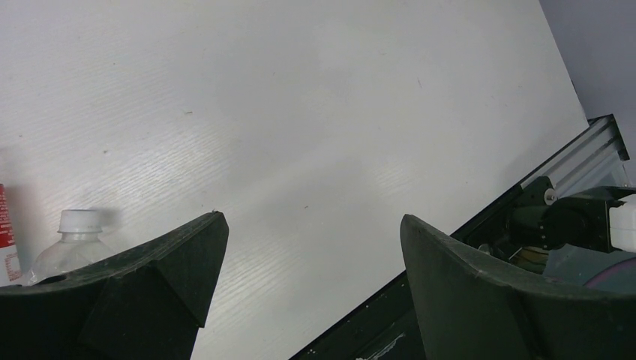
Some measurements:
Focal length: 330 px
> The gripper must shift which way to line up with the bottle at pixel [80, 249], left or right?
left
> How far does the white cap at pixel [78, 220] sit from the gripper fingertips?
around 0.242 m
> How far ahead of your fingertips is the bottle at pixel [80, 249], counting only the way the gripper faces?
around 0.050 m
